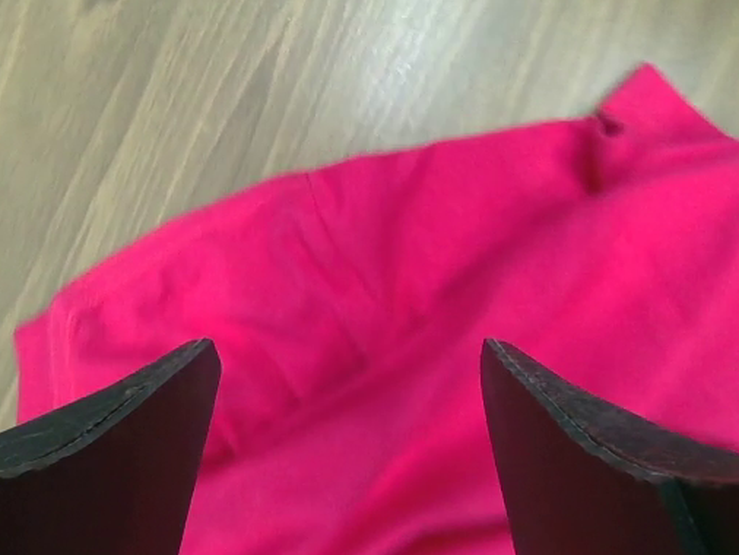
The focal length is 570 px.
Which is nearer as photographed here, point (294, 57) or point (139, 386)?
point (139, 386)

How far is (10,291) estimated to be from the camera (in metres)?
0.226

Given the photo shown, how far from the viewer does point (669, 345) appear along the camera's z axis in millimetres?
205

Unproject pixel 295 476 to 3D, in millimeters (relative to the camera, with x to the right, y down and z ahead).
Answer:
(-29, 77, 219)

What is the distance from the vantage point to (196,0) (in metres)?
0.217

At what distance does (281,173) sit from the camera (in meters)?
0.222

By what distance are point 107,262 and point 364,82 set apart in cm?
12.2

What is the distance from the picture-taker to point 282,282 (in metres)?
0.223

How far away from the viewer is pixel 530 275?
0.696ft

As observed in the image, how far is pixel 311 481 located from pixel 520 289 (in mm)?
108

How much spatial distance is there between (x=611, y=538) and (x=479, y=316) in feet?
0.449

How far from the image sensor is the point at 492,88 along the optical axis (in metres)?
0.220

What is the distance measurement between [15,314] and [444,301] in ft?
0.561

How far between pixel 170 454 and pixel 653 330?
0.553ft

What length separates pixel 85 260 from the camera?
225 mm

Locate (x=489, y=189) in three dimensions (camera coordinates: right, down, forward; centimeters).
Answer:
(4.6, -3.4, 22.1)

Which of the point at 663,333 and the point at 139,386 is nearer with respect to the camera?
the point at 139,386

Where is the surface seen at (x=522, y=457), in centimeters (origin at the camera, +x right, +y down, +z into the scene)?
(3.4, 4.0, 12.7)

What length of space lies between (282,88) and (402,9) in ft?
0.178

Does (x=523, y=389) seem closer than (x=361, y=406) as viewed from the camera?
Yes

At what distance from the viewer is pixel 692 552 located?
0.199ft
